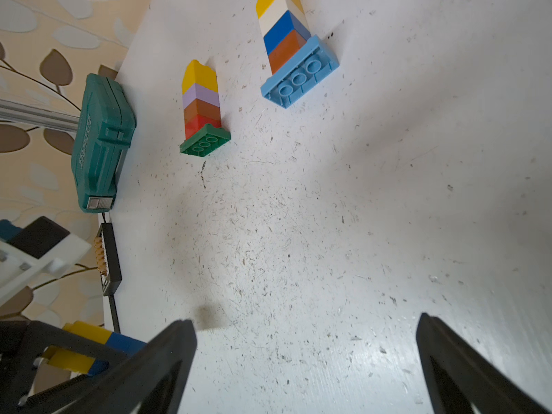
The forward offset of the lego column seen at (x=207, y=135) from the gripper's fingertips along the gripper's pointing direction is 8 in.
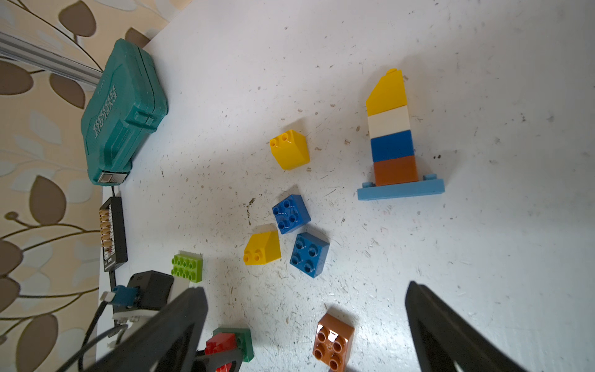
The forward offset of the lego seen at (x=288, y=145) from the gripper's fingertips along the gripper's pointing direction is 6 in.
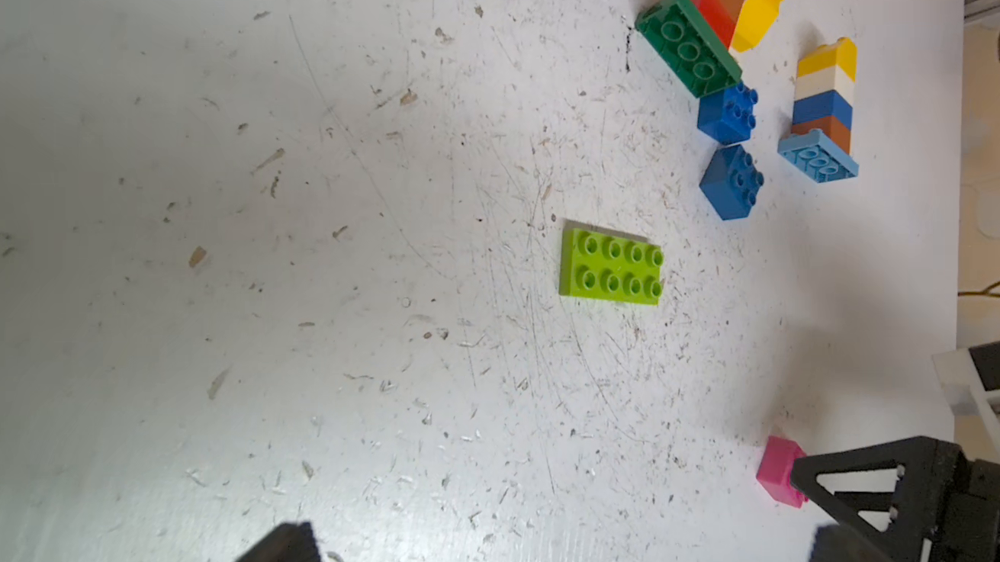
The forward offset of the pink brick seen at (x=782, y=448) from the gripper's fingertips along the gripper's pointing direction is 8 in.
